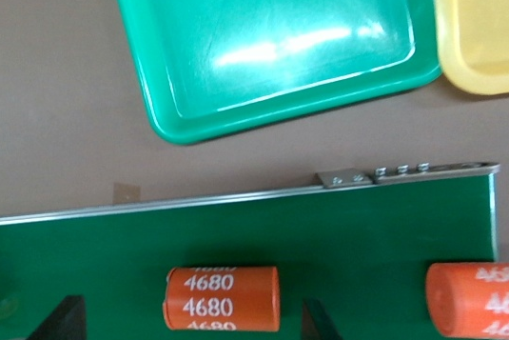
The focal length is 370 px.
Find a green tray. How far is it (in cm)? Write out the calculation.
Position in the image: (251, 35)
Opposite edges: (131, 44), (433, 23)
Span in the image = sqrt((433 - 131)**2 + (44 - 23)**2) = 303 px
True span ~ 24.5 cm
Depth = focal length * true span / span in the image = 370 * 24.5 / 303 = 29.9 cm
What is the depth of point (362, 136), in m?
0.32
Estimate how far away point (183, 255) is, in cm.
29.5
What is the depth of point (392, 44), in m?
0.30
